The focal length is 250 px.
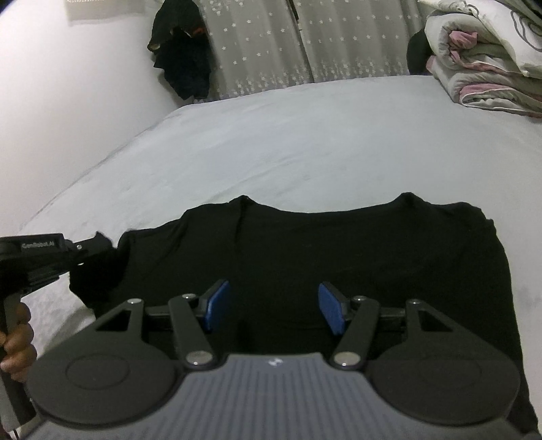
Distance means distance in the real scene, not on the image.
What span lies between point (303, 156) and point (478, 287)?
310mm

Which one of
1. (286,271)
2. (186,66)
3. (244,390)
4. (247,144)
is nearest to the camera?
(244,390)

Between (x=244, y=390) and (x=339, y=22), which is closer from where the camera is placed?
(x=244, y=390)

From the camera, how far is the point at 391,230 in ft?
0.645

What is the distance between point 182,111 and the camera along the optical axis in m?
1.377

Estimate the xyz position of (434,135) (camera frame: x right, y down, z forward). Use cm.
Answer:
(27.2, -15.1, 34.3)

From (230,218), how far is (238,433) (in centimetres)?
24.7

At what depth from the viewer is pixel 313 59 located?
5.819 ft

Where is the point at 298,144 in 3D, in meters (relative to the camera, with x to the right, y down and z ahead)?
(0.044, -0.141, 0.428)

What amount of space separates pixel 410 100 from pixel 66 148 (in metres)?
1.889

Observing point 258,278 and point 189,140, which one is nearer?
point 258,278

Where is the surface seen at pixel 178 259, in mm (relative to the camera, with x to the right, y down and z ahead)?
(-95, 34, 237)

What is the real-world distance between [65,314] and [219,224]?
236 mm

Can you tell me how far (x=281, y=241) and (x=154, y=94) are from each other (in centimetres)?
232.0

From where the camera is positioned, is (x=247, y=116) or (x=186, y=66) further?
(x=186, y=66)

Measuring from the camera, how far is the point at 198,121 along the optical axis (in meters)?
0.927

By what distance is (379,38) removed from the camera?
146.6 cm

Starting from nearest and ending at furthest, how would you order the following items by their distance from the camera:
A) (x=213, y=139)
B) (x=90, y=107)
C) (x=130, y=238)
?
(x=130, y=238)
(x=213, y=139)
(x=90, y=107)

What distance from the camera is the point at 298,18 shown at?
5.091 ft

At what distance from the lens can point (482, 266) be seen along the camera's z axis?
134 millimetres

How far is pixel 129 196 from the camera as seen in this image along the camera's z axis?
46.0 centimetres

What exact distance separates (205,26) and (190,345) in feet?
8.301

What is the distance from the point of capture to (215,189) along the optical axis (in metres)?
0.365
